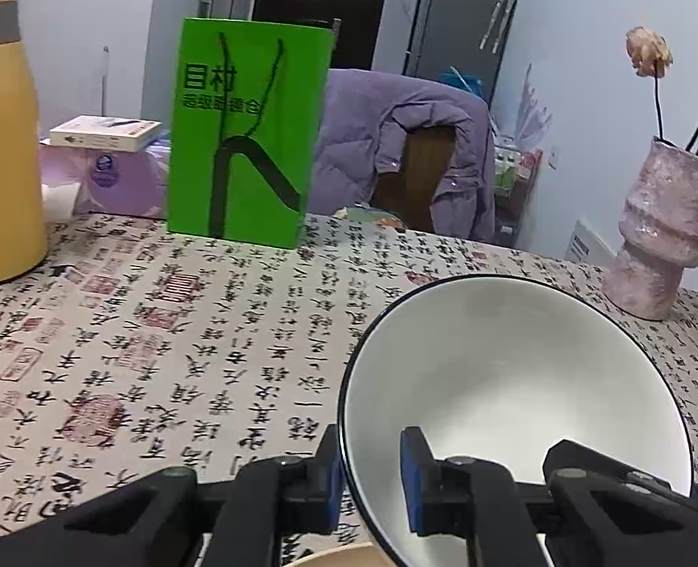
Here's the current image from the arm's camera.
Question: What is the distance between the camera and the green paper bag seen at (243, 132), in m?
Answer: 0.588 meters

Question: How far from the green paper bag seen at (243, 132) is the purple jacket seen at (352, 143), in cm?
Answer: 70.4 centimeters

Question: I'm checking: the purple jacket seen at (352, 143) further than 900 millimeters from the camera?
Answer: yes

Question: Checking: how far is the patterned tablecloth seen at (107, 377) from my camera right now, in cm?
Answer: 38.3 centimeters

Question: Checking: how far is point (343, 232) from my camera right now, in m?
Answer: 0.729 meters

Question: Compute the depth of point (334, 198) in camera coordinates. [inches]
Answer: 50.2 inches

